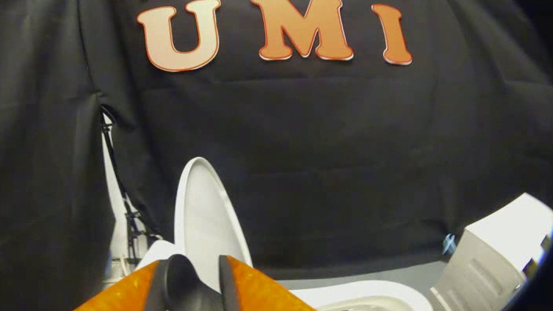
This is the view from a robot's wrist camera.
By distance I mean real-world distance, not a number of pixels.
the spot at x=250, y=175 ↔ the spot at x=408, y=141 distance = 74.3 cm.
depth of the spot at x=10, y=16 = 36.1 cm.
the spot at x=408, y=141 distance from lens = 106.9 cm.
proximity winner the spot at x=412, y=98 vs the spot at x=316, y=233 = The spot at x=412, y=98.
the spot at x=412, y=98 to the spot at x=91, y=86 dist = 139.2 cm.
